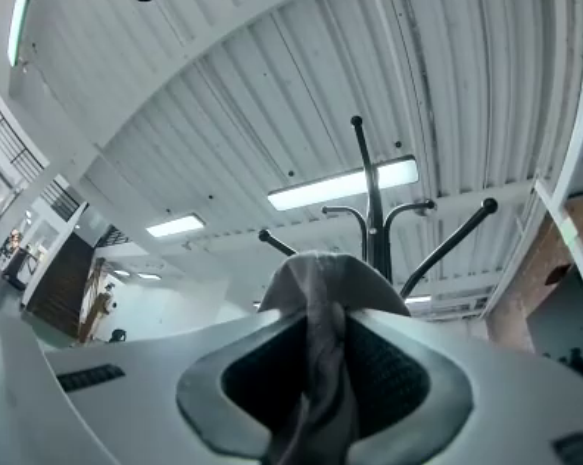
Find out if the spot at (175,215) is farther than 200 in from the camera No.
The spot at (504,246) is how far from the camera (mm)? Around 2147 mm.
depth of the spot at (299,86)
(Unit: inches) Around 54.8 in.
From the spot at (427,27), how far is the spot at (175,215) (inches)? Around 144.5 in.
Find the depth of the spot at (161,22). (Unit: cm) Around 113.3 cm.
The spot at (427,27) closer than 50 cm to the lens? No.
